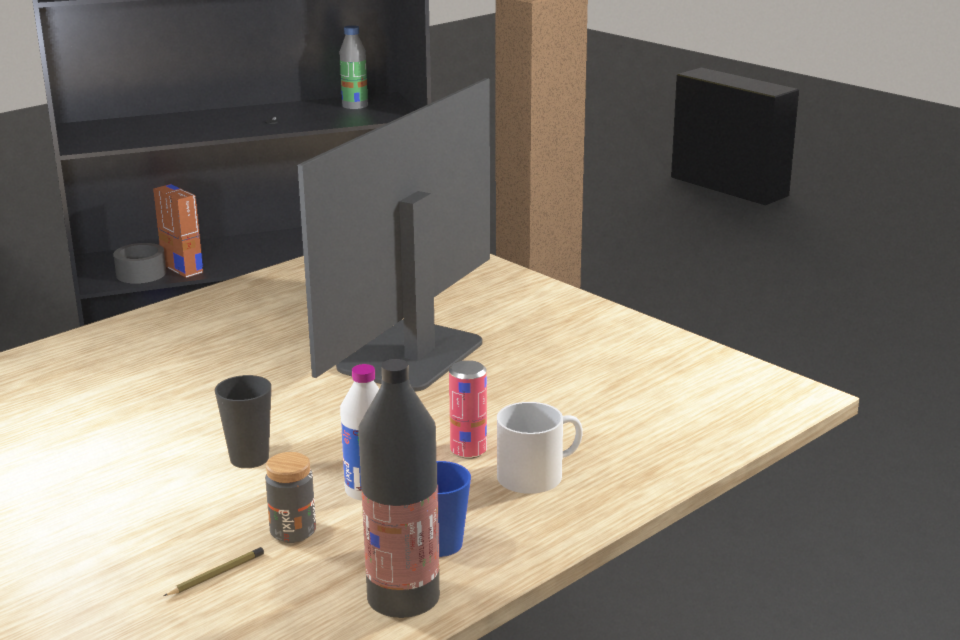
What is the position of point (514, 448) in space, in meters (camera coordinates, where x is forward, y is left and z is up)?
(1.799, -0.046, -0.173)

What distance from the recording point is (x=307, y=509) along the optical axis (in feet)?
5.588

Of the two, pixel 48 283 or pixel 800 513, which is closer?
pixel 800 513

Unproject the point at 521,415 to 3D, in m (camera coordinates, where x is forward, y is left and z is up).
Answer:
(1.869, -0.058, -0.133)

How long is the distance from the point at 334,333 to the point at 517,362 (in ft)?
1.135

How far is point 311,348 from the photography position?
194.8cm

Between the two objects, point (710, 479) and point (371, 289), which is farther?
point (371, 289)

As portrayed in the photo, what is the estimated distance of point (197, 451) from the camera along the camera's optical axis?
1931 millimetres

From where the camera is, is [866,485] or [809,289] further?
[809,289]

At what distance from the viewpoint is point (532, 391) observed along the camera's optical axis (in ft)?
6.867

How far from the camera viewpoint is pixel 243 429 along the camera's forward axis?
1.852m

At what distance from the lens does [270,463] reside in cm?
169.3

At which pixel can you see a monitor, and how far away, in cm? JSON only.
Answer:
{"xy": [397, 237], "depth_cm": 208.9}

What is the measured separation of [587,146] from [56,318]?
233.9 cm

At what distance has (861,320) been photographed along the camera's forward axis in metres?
3.851

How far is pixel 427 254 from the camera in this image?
2.129 meters

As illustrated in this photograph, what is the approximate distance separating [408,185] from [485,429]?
0.427 meters

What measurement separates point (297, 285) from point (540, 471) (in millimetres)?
838

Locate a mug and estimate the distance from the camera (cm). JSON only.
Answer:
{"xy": [532, 452], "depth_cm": 179.5}
